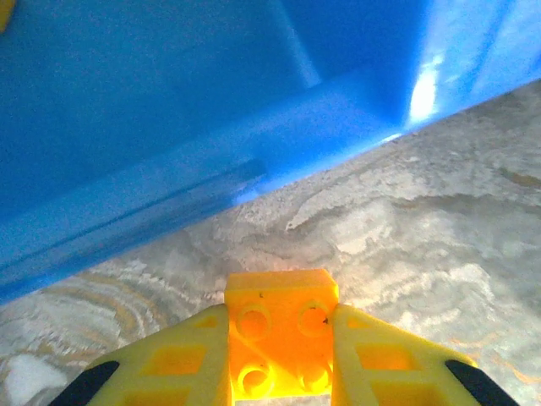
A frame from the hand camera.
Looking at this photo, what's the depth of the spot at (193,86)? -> Maybe 0.114 m.
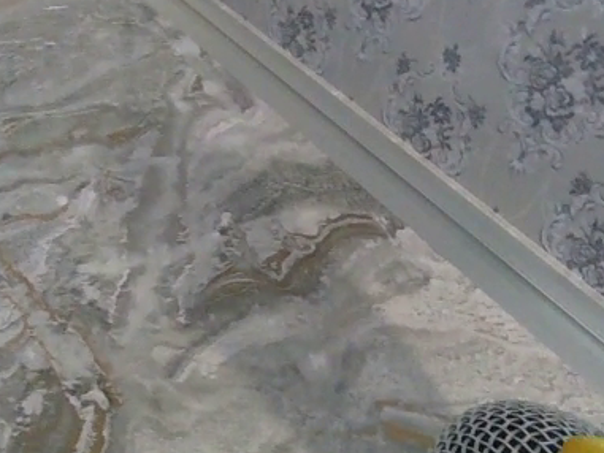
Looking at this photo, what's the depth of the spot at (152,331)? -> Maybe 0.196 m.
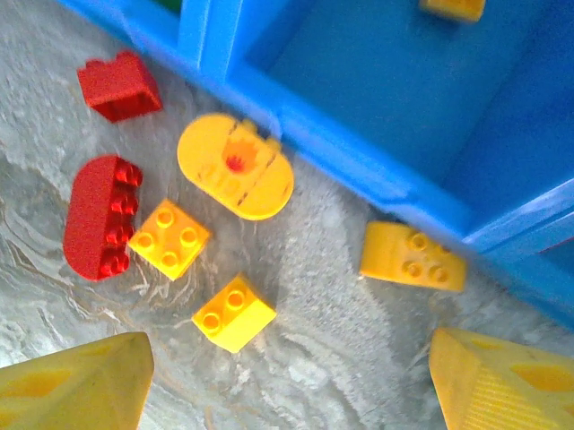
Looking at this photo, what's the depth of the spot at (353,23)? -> Maybe 0.215 m.
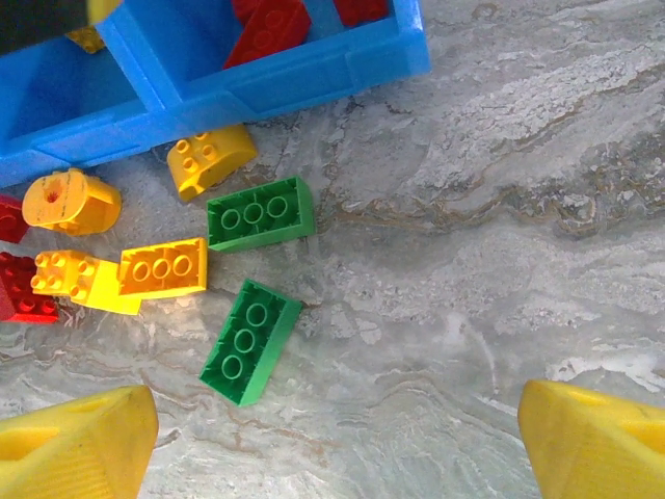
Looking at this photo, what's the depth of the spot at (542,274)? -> Maybe 0.205 m.
